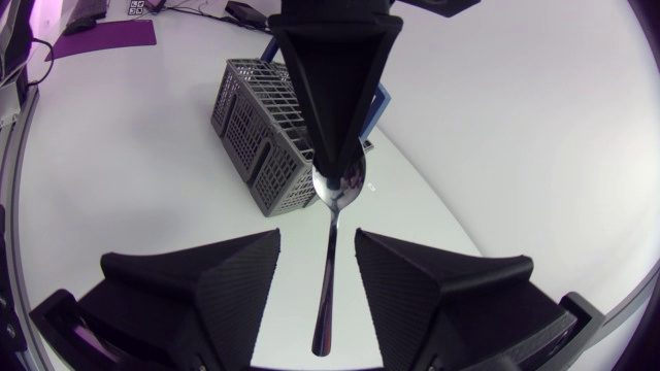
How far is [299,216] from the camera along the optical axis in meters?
0.343

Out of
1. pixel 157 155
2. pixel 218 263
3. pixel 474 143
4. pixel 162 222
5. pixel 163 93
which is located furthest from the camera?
pixel 474 143

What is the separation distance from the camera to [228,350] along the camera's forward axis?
6.2 cm

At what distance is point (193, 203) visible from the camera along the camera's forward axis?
0.871 feet

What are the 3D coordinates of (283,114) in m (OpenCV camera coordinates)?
(-0.045, -0.071, 0.274)

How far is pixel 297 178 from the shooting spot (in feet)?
0.840

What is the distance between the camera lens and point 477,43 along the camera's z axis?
1.528 ft

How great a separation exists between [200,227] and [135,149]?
156mm

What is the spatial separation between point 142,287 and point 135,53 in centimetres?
61.3

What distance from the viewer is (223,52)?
22.61 inches

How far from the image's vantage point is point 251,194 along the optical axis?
32.3cm

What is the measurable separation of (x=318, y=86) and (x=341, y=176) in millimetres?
46

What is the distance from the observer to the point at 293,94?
32.1 cm

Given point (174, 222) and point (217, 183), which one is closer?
point (174, 222)

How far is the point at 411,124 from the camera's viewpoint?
66.8 centimetres

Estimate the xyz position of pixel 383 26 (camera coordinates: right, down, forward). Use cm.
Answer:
(2.4, -5.7, 7.5)

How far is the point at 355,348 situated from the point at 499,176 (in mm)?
586

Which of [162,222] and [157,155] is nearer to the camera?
[162,222]

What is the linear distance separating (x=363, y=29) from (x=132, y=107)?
0.405 meters

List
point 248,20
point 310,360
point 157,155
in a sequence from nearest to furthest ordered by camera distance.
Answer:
point 310,360 → point 157,155 → point 248,20

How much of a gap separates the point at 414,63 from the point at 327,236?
571mm

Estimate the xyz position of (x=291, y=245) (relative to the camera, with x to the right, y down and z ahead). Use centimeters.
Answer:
(-3.9, 9.7, 30.3)

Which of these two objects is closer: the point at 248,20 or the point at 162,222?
the point at 162,222
